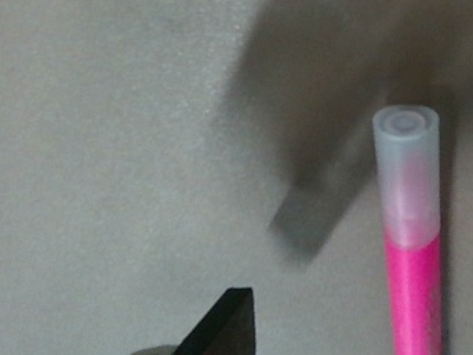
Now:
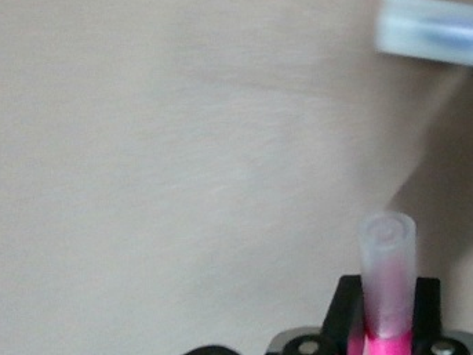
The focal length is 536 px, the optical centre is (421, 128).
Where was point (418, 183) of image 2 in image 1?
[408, 39]
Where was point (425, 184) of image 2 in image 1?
[418, 41]
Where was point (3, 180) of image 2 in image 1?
out of view
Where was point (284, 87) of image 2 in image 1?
out of view
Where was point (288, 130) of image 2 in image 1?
out of view
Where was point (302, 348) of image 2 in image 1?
on the gripper
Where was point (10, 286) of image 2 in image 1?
out of view
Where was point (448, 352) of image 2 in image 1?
on the gripper
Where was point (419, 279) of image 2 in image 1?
on the gripper
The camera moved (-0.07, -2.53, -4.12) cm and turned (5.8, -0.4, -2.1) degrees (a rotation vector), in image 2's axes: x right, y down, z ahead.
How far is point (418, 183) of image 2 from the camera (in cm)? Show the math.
Same point in image 1: (408, 39)
Lens distortion: small
With the camera's turn undone = (408, 39) rotated by (-5.8, 0.4, 2.1) degrees = (414, 94)
Shift in y = 94 - 183 = -89 px
Pixels from centre = 94 - 128 = -34 px
Depth = (focal length * move down - pixels from centre * move ahead) / shift = (536 * (-2.53) - (-34) * (-4.12)) / (-89) = (-1356.08 - 140.08) / (-89) = -1496.16 / (-89) = 16.8 cm
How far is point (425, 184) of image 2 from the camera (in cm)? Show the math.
Same point in image 1: (418, 41)
Lens distortion: small
With the camera's turn undone = (418, 41) rotated by (-5.8, 0.4, 2.1) degrees = (424, 96)
Shift in y = 96 - 184 = -88 px
Pixels from centre = 96 - 128 = -32 px
Depth = (focal length * move down - pixels from centre * move ahead) / shift = (536 * (-2.53) - (-32) * (-4.12)) / (-88) = (-1356.08 - 131.84) / (-88) = -1487.92 / (-88) = 16.9 cm
